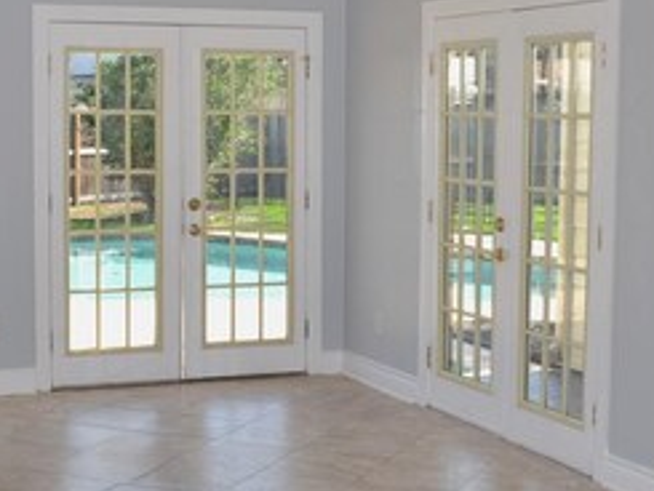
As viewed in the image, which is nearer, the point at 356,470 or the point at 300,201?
the point at 356,470

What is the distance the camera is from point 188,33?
7507 mm

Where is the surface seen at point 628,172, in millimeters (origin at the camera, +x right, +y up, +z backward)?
(1212, 294, -5580)

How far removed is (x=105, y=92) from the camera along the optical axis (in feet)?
24.3

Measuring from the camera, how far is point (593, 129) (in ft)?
19.0

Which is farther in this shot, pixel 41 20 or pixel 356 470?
pixel 41 20

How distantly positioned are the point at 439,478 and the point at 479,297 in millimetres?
1176

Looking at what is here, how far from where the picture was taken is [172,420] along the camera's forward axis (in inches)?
268

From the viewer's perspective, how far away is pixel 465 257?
6.79m

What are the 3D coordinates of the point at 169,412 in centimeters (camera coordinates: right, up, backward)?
(-81, -85, -698)

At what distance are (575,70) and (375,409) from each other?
7.01 feet

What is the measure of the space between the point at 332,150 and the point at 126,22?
4.54ft

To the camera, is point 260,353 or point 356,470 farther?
point 260,353

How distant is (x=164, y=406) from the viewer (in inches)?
280

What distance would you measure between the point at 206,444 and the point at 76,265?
161 centimetres

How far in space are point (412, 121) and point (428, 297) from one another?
3.05 feet

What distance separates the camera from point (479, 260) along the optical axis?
6664 mm

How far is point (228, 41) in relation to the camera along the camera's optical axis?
24.9ft

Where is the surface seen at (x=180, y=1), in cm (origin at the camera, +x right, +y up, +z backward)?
(-80, 133, -747)

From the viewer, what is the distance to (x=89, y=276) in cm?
751

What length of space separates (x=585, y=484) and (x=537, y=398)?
61 cm
